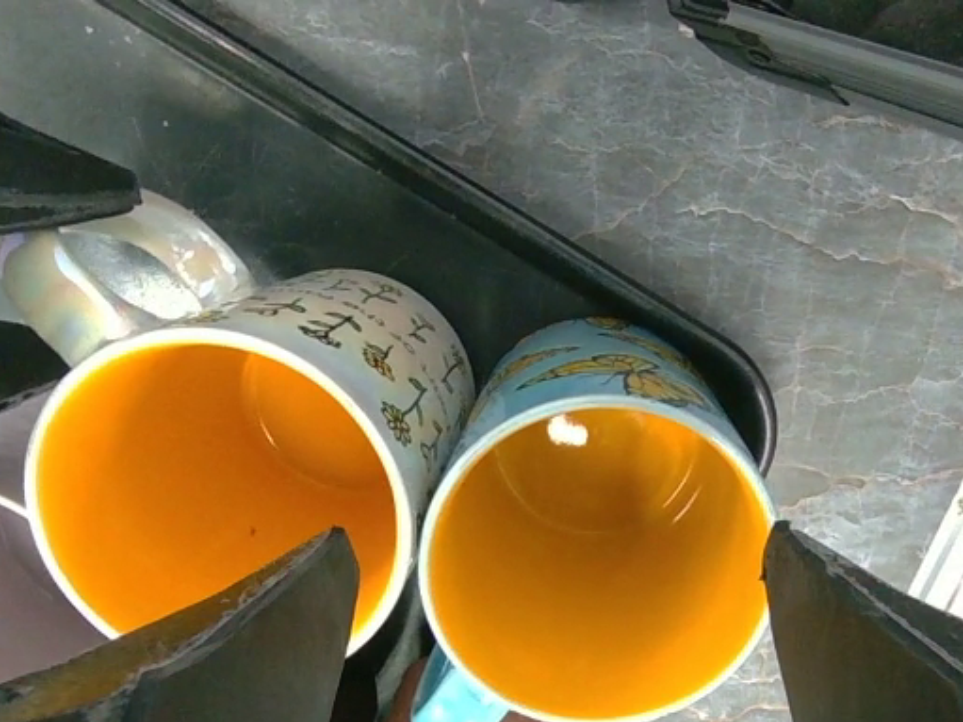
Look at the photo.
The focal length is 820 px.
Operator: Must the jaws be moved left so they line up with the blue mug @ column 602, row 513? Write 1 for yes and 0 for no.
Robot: 0
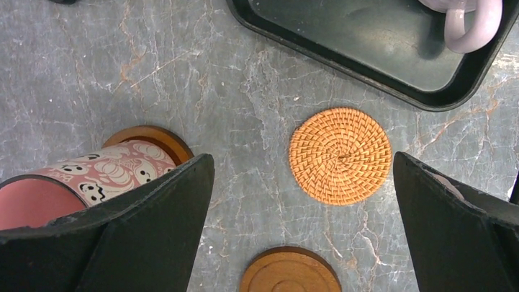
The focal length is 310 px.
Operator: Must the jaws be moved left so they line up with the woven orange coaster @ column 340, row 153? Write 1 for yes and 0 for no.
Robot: 0
